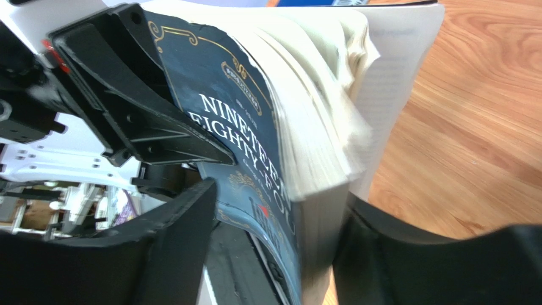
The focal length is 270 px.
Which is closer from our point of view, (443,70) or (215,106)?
(215,106)

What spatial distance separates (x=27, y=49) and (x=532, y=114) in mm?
418

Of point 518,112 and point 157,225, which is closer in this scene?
point 157,225

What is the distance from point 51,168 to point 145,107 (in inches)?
14.33

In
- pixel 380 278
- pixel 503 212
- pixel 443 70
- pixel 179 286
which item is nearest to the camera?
pixel 380 278

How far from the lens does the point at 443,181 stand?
27.5cm

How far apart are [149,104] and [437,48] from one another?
1.064 feet

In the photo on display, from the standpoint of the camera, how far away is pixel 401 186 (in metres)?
0.30

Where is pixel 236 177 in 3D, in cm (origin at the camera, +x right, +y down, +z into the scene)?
(-2.3, 1.9, 19.9)

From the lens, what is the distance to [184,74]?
0.491 ft

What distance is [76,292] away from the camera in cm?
4.7

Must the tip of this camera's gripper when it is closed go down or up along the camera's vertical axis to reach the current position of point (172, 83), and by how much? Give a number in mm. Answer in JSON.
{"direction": "up", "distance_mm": 58}

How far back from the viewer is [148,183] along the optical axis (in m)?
0.47

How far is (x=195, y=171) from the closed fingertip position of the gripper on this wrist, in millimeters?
436

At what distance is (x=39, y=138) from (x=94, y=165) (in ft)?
0.61

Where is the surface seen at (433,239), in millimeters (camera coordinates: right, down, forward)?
(41, 21, 66)

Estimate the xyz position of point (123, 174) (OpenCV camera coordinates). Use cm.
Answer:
(-24.3, 3.9, 46.1)

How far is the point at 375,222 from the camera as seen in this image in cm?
8.3

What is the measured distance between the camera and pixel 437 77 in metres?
0.31

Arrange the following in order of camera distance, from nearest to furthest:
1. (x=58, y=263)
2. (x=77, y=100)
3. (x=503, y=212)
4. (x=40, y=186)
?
(x=58, y=263) < (x=77, y=100) < (x=503, y=212) < (x=40, y=186)

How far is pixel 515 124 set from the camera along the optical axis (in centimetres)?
24.7

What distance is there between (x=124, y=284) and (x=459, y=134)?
31.8cm

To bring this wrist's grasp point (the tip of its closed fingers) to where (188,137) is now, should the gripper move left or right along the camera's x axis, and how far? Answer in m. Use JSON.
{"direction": "left", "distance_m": 0.054}

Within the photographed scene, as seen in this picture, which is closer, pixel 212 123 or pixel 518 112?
pixel 212 123

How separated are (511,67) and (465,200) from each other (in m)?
0.14

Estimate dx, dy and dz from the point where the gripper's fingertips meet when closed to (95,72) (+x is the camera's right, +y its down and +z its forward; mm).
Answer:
(-101, -64, 11)

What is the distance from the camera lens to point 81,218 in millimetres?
1256
